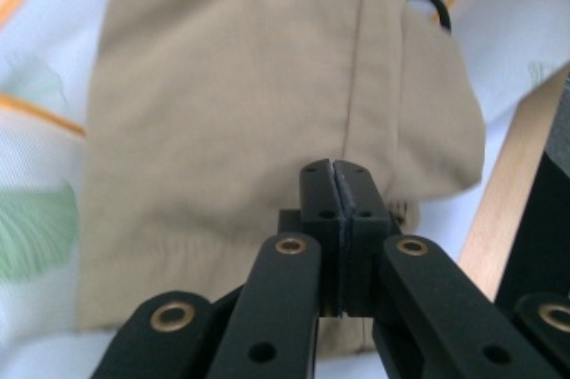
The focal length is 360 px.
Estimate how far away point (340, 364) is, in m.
0.156
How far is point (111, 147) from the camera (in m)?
0.102
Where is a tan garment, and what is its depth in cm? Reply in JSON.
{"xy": [228, 126], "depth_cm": 10.6}
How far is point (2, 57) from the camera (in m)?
0.185
